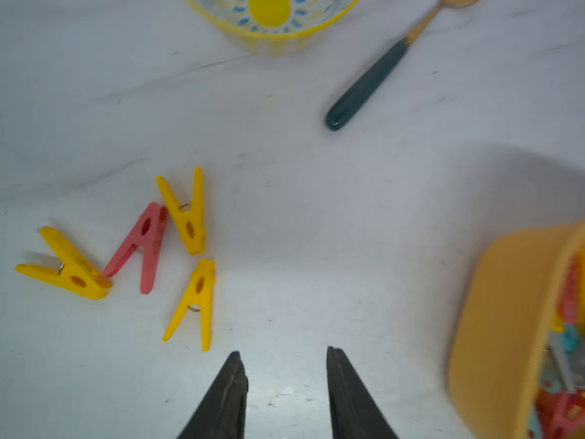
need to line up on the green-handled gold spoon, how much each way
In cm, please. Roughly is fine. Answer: Right by 6 cm / up by 8 cm
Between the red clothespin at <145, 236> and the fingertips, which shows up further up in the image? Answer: The red clothespin at <145, 236>
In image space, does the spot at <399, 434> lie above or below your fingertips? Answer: Below
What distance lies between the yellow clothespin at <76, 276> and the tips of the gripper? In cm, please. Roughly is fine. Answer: 14 cm
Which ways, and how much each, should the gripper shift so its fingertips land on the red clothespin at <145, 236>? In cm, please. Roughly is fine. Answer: Left by 9 cm / up by 1 cm / forward by 7 cm
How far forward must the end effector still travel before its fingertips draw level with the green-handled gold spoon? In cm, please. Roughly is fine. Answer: 13 cm
